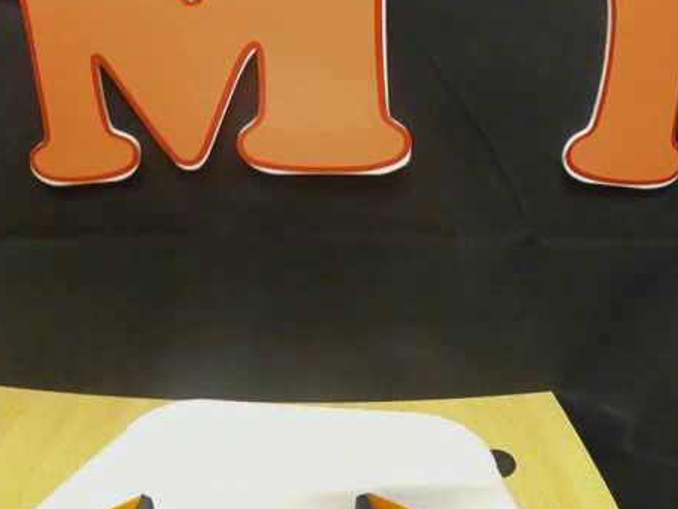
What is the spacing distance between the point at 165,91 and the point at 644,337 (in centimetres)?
67.9

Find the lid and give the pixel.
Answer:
(263, 497)

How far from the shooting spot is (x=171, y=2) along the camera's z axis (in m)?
0.326

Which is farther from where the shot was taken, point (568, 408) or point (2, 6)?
point (568, 408)

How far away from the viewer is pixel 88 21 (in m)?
0.326

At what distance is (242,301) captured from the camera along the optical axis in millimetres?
523

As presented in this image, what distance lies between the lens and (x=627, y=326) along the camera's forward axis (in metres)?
0.572

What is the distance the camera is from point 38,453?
50.8cm

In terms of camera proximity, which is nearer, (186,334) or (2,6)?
(2,6)

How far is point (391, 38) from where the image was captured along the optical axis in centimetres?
36.4

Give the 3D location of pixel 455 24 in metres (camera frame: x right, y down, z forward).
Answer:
(0.105, -0.218, 0.358)

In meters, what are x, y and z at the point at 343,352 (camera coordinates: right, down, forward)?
(0.008, 0.134, 0.580)

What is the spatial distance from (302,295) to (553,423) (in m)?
0.434

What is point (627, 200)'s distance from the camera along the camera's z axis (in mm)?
462

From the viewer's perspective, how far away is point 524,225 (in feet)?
1.572

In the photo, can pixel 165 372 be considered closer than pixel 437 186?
No

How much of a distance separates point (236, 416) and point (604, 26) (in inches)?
18.60

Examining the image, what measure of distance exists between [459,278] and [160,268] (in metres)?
0.321
